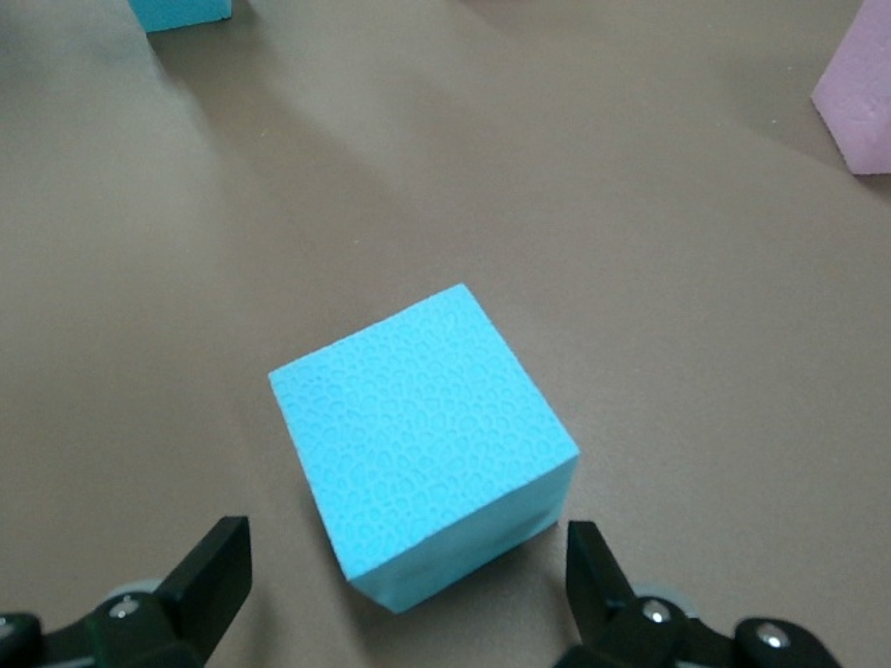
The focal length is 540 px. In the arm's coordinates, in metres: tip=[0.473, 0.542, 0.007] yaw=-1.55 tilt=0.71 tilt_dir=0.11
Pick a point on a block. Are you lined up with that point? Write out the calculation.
Block: at (437, 458)
Going straight down, the gripper lands at: (413, 532)
Error right in the picture ≈ 0.011 m
Error up in the picture ≈ 0.005 m
Picture right, in the arm's axes = (cos(yaw), sin(yaw)) = (cos(-1.55), sin(-1.55)) = (0.021, -1.000)
Picture up, in the arm's axes = (-sin(yaw), cos(yaw)) = (1.000, 0.021)
Move = error right * picture right + error up * picture up = 0.011 * (0.021, -1.000) + 0.005 * (1.000, 0.021) = (0.005, -0.011) m
New position = tip + move = (0.473, 0.542) + (0.005, -0.011) = (0.478, 0.531) m
Distance to move = sqrt(0.005^2 + (-0.011)^2) = 0.012 m
Lined up (within 0.02 m)? 0.012 < 0.02, so yes
